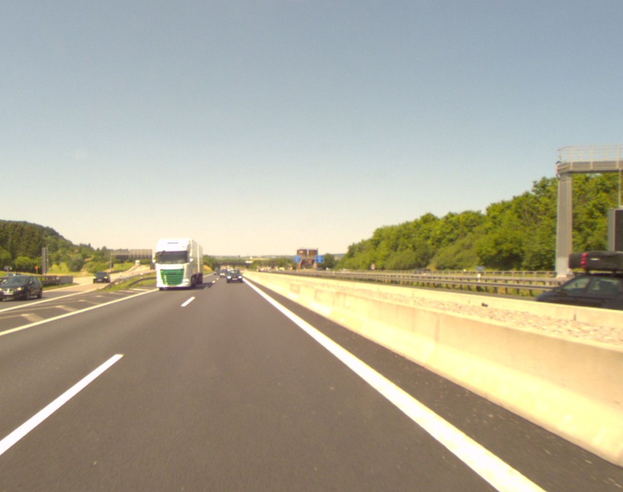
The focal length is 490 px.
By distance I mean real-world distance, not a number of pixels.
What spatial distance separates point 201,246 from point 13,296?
2319cm

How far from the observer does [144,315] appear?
16730mm

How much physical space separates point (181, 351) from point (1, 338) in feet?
18.3

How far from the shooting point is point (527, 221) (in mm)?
76126

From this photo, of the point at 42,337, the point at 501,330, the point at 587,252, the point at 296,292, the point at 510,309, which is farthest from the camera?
the point at 587,252

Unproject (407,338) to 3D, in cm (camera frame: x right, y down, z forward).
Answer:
(151, 158, 860)

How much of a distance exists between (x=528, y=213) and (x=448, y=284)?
123ft

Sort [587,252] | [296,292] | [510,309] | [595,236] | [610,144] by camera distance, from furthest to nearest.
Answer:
[587,252], [595,236], [610,144], [296,292], [510,309]

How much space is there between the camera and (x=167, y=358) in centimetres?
871

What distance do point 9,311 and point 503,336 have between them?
1941cm

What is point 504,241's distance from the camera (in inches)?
2900

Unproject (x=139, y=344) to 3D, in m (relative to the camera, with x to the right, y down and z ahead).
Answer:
(-3.87, 2.18, 10.19)

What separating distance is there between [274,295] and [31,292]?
13.8m

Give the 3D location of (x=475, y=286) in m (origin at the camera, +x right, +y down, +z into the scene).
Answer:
(11.79, 3.19, 39.62)

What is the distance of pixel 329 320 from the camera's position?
1389cm

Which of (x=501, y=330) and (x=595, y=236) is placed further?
(x=595, y=236)

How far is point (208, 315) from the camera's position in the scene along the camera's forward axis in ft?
54.0

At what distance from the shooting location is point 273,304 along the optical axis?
68.6 feet

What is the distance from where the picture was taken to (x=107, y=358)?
28.3ft

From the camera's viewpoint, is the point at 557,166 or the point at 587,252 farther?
the point at 587,252

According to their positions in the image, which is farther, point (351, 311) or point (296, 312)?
point (296, 312)

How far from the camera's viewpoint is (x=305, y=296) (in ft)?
64.0

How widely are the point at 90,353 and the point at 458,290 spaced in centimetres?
3238
